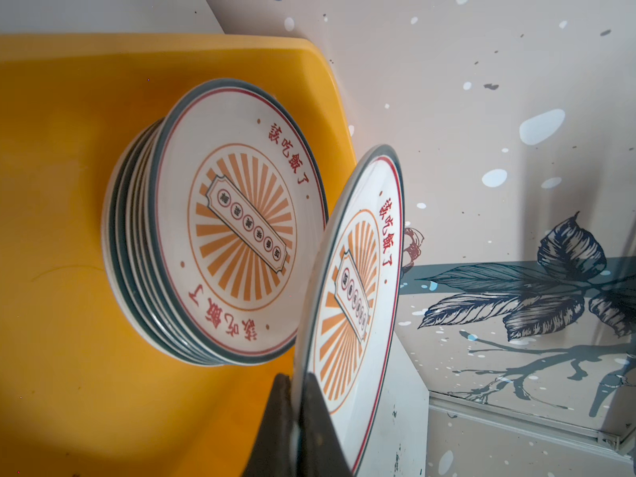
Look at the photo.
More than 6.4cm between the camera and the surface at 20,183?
yes
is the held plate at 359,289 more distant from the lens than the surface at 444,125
no
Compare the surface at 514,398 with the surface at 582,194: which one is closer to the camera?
Out of the surface at 514,398 and the surface at 582,194, closest to the camera is the surface at 582,194.
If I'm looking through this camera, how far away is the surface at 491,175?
From the lens, the surface at 491,175 is about 31.5cm away.
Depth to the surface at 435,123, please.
The surface at 435,123 has a depth from the camera of 28.4cm.
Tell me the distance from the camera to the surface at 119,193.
The depth of the surface at 119,193 is 13.2cm.
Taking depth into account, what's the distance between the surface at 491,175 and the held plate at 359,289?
Measured point to point, the surface at 491,175 and the held plate at 359,289 are 23.4cm apart.
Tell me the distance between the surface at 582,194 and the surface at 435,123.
The real-world distance between the surface at 582,194 and the surface at 435,123 is approximately 17.4cm.
